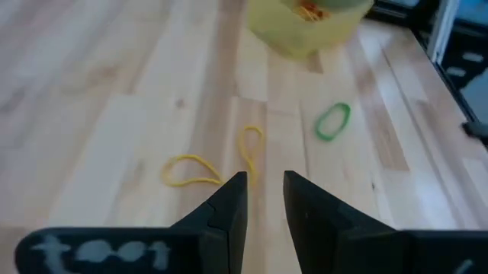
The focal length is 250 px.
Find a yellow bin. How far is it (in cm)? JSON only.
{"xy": [293, 35], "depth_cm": 33.9}
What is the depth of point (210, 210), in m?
0.069
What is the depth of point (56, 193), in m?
0.199
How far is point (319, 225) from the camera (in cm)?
7.0
